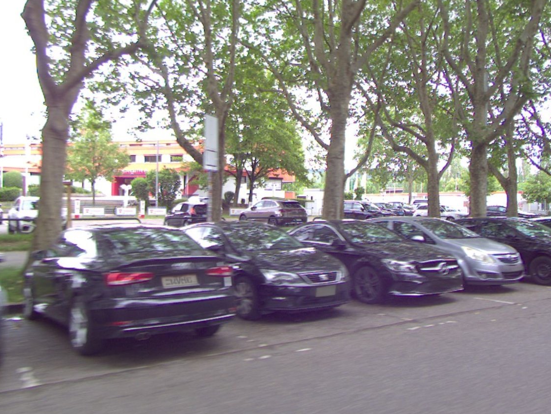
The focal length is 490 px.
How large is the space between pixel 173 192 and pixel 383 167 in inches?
1095

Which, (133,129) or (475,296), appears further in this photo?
(133,129)

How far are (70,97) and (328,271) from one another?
21.2 feet

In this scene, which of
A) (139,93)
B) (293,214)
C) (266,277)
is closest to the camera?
(266,277)

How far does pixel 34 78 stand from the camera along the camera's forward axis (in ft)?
30.6

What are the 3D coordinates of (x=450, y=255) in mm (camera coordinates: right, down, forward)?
(2880, 779, 8334)

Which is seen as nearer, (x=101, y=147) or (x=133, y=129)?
(x=133, y=129)

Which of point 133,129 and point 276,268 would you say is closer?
point 276,268

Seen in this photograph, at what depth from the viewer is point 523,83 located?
50.4 ft

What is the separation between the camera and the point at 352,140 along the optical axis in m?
59.8

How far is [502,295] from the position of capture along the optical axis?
885 cm

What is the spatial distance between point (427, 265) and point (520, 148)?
31.8 meters

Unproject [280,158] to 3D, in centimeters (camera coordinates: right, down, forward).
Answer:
(37, -415, 4350)

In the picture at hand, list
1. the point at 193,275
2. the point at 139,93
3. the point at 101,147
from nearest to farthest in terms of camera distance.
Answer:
the point at 193,275, the point at 139,93, the point at 101,147

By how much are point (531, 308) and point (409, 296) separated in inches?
73.9

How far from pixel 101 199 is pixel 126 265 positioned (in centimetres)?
4161

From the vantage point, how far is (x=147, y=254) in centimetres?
505

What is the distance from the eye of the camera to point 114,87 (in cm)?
2235

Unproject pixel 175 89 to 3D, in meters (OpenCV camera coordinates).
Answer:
(-5.56, -6.18, 26.28)

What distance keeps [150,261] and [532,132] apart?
38.1 m

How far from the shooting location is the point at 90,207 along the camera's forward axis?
3543 centimetres

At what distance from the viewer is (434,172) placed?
26846 mm

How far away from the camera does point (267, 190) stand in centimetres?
5960
